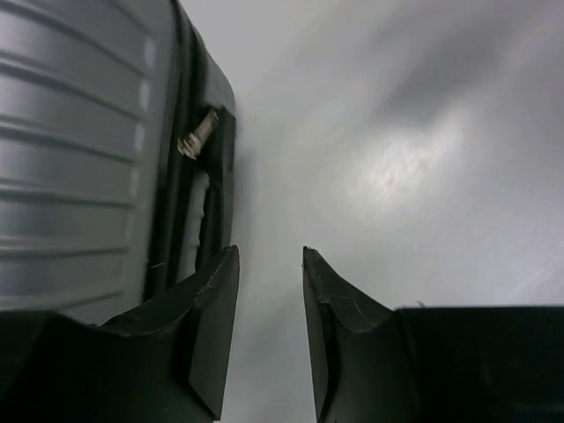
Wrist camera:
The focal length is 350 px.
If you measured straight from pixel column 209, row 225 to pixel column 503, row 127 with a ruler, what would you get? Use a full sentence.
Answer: As the crow flies, pixel column 209, row 225 to pixel column 503, row 127 is 25 cm.
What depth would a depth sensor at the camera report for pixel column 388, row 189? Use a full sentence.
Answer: The z-distance from the camera to pixel column 388, row 189 is 30 cm.
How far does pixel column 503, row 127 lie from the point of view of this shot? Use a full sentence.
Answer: Pixel column 503, row 127 sits 28 cm from the camera.
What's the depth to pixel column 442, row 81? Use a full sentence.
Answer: Looking through the camera, pixel column 442, row 81 is about 29 cm away.
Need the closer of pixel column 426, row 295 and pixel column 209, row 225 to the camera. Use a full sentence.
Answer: Looking at pixel column 426, row 295 and pixel column 209, row 225, the camera sits closer to pixel column 209, row 225.
